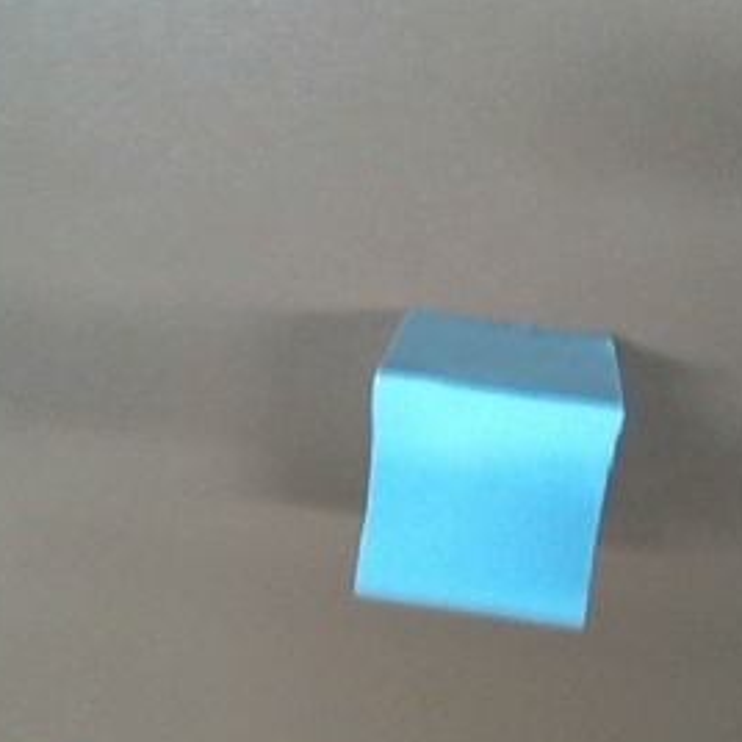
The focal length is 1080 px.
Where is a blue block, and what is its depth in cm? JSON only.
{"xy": [494, 472], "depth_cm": 26.1}
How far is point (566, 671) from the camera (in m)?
0.347
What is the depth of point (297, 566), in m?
0.340
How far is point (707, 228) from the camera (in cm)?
29.7
